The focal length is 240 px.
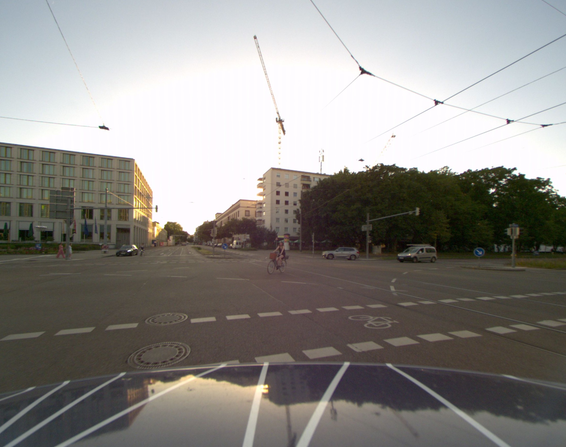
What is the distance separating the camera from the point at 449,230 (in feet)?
143

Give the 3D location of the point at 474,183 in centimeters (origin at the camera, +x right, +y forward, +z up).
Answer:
(3857, 5235, 780)

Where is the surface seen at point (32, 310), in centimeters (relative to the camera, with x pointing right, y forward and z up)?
(-627, 534, -216)

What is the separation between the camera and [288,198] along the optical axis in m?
75.2

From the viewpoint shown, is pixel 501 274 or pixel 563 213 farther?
pixel 563 213

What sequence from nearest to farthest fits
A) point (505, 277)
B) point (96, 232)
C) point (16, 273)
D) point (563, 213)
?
point (16, 273), point (505, 277), point (96, 232), point (563, 213)

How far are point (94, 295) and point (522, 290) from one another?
15.7m

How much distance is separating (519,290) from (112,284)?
53.0 ft

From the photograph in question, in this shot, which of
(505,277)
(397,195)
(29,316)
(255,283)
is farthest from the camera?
(397,195)

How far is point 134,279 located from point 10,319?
5360mm

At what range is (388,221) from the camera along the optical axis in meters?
38.5

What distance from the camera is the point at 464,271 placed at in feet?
56.1

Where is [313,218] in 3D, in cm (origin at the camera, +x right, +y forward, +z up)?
(504, 4224, 74)

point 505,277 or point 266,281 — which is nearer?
point 266,281

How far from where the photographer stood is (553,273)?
56.7 ft

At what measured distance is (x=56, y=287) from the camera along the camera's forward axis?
26.6 feet

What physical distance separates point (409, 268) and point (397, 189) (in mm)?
22199

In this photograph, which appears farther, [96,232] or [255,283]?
[96,232]

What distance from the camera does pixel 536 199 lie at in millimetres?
50112

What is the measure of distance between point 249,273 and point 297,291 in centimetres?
474

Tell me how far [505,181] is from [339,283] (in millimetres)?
58982

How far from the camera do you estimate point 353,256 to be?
29657mm

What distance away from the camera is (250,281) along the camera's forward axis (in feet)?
32.9
